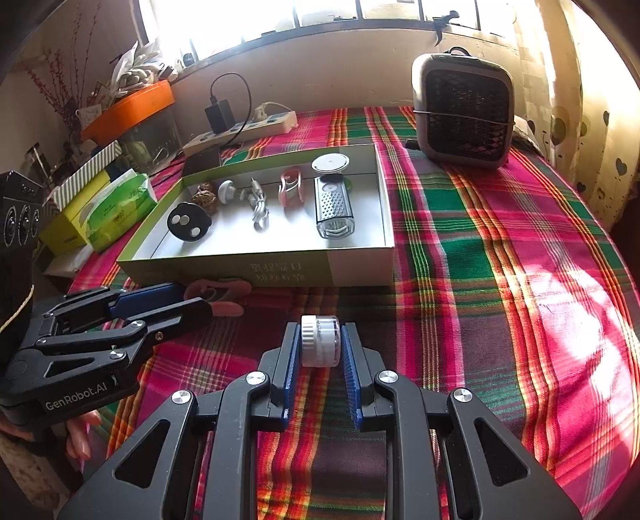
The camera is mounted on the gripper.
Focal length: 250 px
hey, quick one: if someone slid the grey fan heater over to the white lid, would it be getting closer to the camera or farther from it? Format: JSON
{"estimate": "closer"}
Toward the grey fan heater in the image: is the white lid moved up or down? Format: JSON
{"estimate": "up"}
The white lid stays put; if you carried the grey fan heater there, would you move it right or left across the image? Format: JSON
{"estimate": "left"}
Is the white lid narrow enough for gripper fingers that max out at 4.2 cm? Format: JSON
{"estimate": true}
